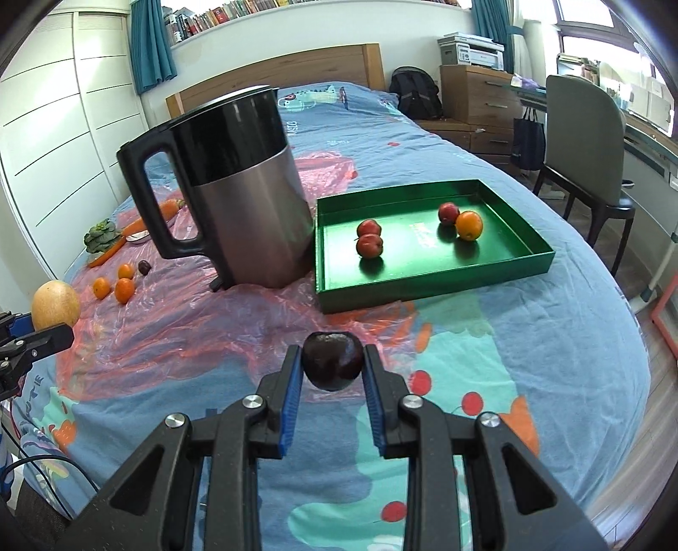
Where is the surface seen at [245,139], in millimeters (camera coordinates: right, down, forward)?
(-80, -136, 208)

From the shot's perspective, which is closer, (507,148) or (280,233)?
(280,233)

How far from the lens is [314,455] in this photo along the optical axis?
0.558 feet

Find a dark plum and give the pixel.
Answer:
(333,360)

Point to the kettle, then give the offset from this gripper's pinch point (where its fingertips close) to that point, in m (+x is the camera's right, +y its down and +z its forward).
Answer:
(237, 190), offset (-0.093, -0.129, 0.106)

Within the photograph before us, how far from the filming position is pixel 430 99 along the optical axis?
1.290 m

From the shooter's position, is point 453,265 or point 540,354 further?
point 453,265

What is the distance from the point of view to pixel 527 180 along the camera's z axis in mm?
1445

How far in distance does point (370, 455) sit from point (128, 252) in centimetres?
63.9

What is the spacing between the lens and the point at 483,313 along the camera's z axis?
0.234 metres

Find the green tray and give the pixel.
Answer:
(428, 271)

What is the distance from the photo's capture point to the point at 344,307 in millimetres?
267

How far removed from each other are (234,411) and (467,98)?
1.830 m

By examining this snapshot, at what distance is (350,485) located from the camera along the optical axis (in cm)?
14.9

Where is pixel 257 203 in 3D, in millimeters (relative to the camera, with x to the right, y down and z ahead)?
(-75, -83, 252)

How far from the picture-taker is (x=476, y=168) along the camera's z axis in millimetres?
502

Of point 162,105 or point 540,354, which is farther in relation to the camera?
point 162,105

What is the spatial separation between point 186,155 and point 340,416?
0.905 ft

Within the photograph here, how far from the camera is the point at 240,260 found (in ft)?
0.959

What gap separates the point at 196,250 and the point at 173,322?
0.339 feet
